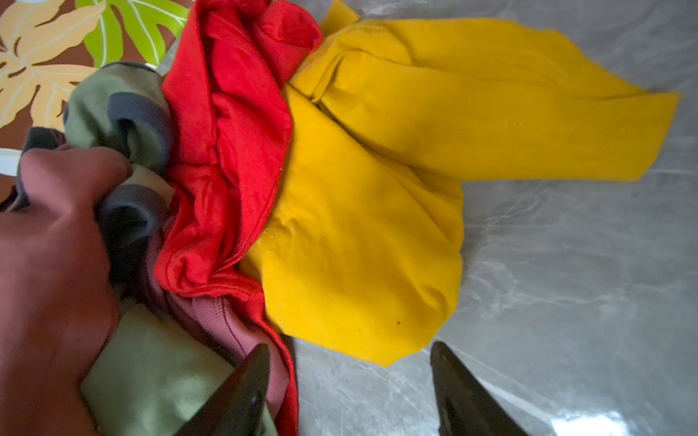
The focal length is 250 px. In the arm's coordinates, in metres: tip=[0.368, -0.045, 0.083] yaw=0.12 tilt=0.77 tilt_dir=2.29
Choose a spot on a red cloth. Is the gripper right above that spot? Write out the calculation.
Red cloth: pixel (226, 151)
Where the gripper would land: (383, 327)
Error right in the image ≈ -0.108 m
Error up in the image ≈ 0.106 m
Image right, in the arm's axes = (cos(yaw), sin(yaw)) = (cos(0.12), sin(0.12)) = (0.993, 0.120)
Image up, in the arm's axes = (-sin(yaw), cos(yaw)) = (-0.120, 0.993)
Move = error right × image right + error up × image up = -0.108 × (0.993, 0.120) + 0.106 × (-0.120, 0.993) = (-0.120, 0.092) m
Goal = tip + move = (0.368, -0.045) + (-0.120, 0.092) = (0.248, 0.047) m
Distance to move = √((-0.120)² + 0.092²) = 0.151 m
Lined up (within 0.02 m)? 0.151 ≥ 0.02, so no
